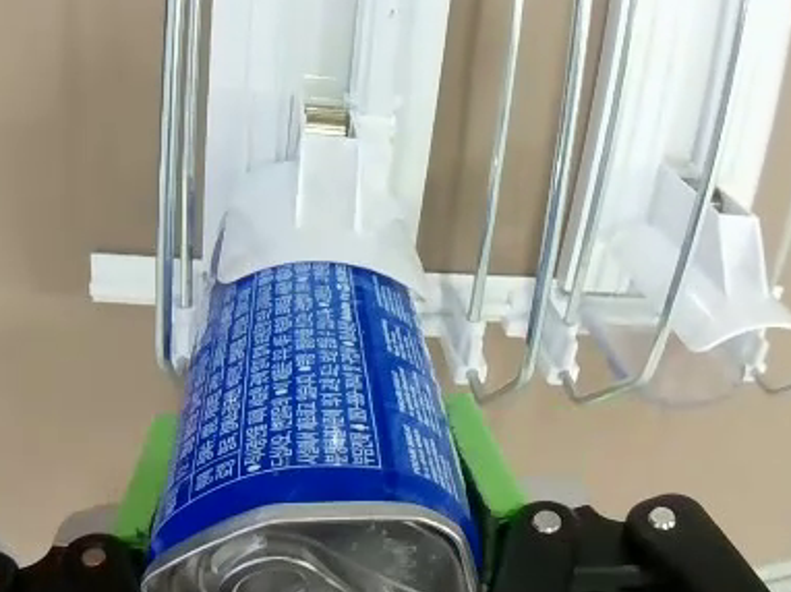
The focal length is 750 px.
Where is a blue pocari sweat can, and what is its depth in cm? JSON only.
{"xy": [317, 545], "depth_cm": 8.9}
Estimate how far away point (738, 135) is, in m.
0.21
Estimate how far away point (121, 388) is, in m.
0.26
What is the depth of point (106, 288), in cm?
23.6
